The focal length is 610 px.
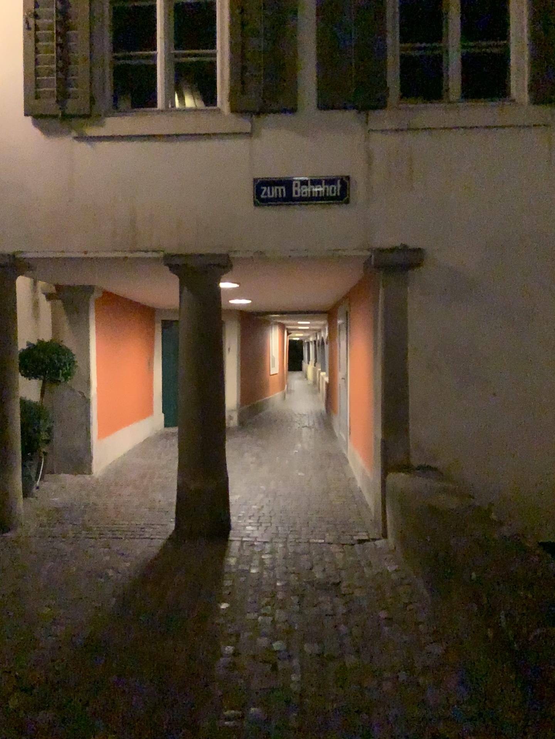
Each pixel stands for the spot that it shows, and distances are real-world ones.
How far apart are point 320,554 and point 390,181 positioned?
113 inches

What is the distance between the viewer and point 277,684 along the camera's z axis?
276 cm

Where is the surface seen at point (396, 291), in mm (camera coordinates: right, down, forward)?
(932, -544, 4758)

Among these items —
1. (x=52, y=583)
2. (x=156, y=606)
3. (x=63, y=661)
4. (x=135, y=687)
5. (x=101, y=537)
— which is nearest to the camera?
(x=135, y=687)

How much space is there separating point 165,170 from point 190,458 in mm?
2303

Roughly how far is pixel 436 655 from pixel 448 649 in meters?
0.11

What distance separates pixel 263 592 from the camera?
3.74m

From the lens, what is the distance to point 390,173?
478 centimetres

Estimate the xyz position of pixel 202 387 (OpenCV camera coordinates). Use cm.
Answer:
(-59, 20, 486)

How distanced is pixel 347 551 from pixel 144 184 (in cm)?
321

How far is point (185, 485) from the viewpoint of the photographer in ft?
16.1

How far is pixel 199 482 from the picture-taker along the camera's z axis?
15.9 ft

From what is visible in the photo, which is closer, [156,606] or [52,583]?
[156,606]

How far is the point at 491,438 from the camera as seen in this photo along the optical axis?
471 cm

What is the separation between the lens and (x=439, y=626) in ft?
9.62

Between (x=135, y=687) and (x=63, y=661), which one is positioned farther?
(x=63, y=661)

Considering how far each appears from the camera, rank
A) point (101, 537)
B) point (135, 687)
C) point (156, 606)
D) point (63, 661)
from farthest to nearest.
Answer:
point (101, 537), point (156, 606), point (63, 661), point (135, 687)

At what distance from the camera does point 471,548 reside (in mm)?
2939

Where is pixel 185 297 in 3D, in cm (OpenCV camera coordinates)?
(-74, -52, 492)

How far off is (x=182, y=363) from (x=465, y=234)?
96.8 inches

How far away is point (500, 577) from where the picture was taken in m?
2.66

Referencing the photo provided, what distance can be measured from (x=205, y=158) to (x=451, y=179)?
1.93 meters
